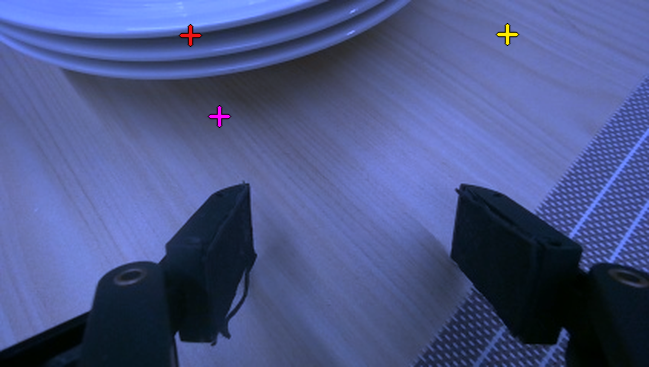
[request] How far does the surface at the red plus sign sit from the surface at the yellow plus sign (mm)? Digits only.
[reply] 144
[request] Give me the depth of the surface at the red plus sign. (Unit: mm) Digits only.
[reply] 96
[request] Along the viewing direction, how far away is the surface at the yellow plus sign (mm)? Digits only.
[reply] 158
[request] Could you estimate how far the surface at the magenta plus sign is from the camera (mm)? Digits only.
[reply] 139
